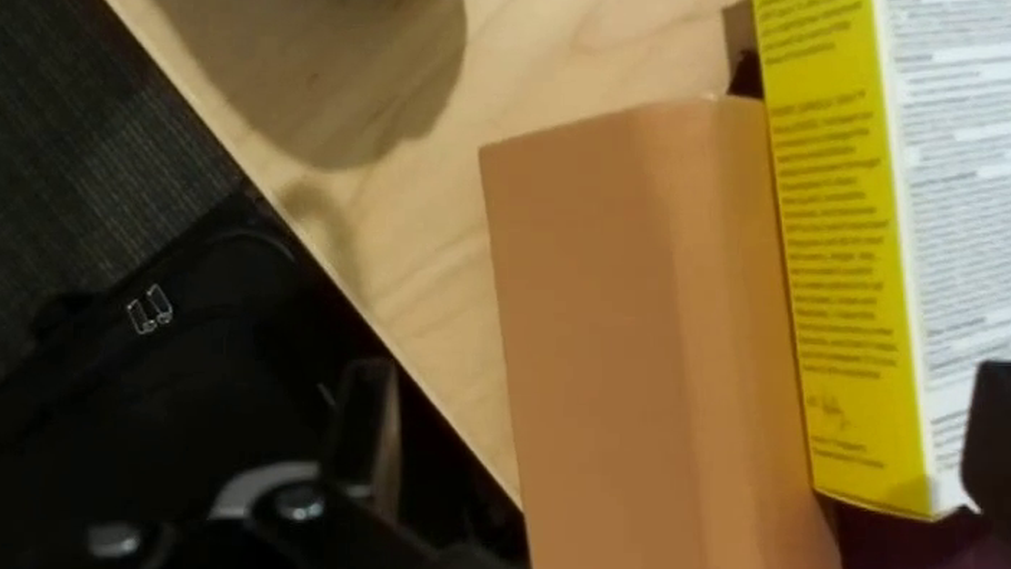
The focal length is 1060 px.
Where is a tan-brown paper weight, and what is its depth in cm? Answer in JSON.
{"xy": [674, 514], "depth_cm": 21.7}
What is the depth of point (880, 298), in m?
0.205
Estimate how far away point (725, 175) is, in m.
0.200
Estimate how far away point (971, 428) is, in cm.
16.0
